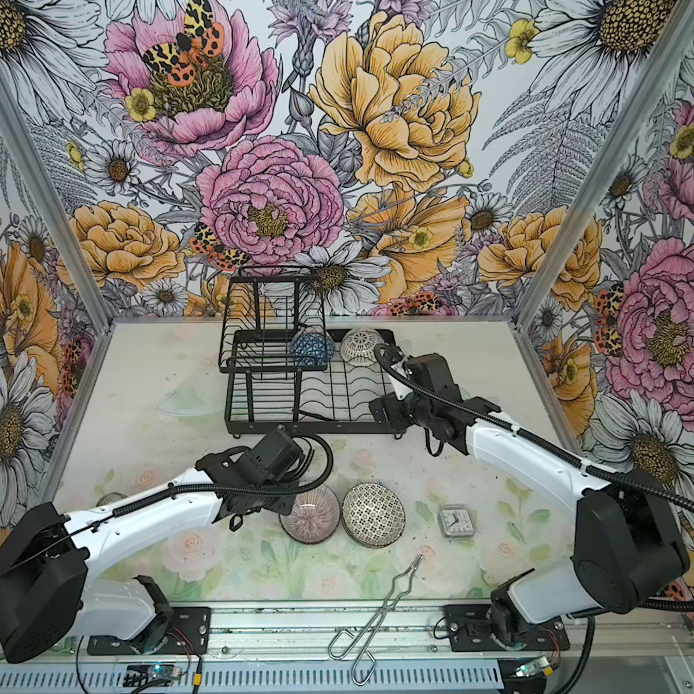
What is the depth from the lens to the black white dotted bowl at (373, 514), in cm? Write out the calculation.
Opposite edges: (373, 481), (373, 547)
True span ≈ 12.0 cm
Span in pixels = 547 - 481 = 66 px
Focal length ≈ 440 px
Distance = focal length * true span / span in pixels = 440 * 12.0 / 66 = 80.0 cm
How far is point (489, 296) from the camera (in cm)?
123.3
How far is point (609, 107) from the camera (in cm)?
86.1
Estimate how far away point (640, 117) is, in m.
0.839
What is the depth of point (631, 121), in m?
0.846
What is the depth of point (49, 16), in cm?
74.6
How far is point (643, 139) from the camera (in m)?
0.849
